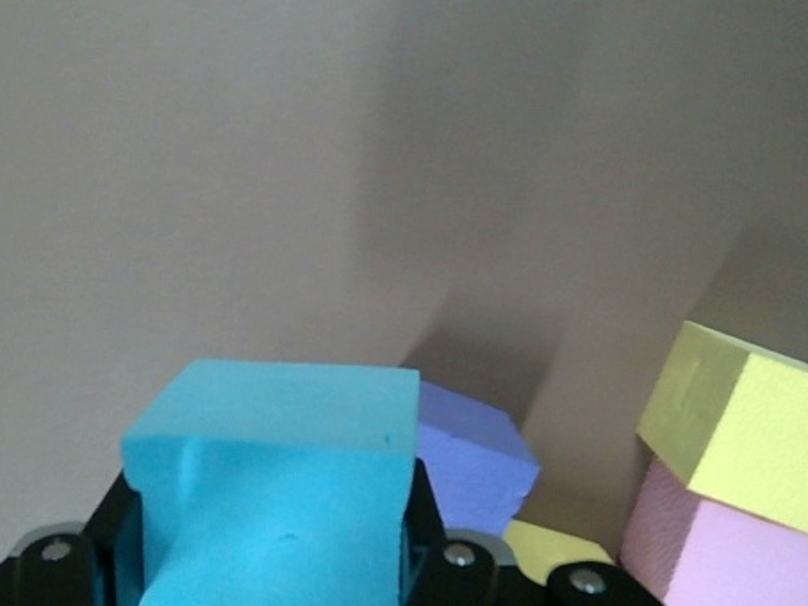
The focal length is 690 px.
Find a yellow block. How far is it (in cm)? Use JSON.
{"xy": [767, 435], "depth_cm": 26.8}
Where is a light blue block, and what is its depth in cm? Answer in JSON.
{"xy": [272, 467], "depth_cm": 13.1}
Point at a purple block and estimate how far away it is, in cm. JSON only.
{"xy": [482, 466], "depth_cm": 26.9}
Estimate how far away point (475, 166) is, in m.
0.314
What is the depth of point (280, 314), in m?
0.325
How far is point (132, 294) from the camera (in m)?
0.326
